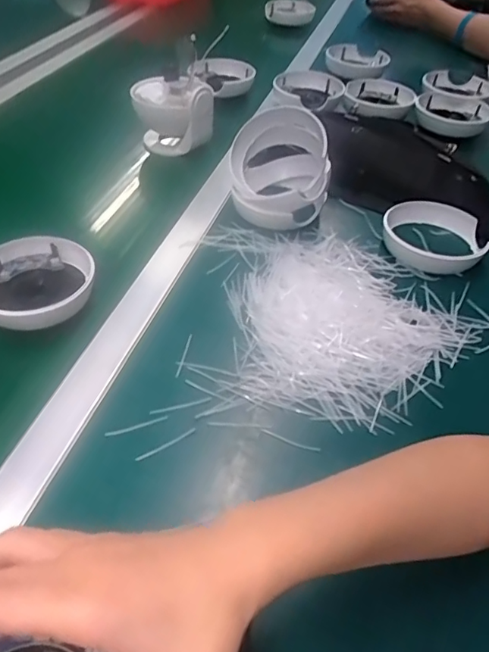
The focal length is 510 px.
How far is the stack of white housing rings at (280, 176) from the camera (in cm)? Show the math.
Opposite edges: (281, 105), (280, 231)
Real size ~ 15.6 cm
Size in pixels = sqrt((281 - 280)**2 + (231 - 105)**2) = 126 px
Distance from the camera = focal length * real size / size in pixels = 510 * 15.6 / 126 = 63.1 cm
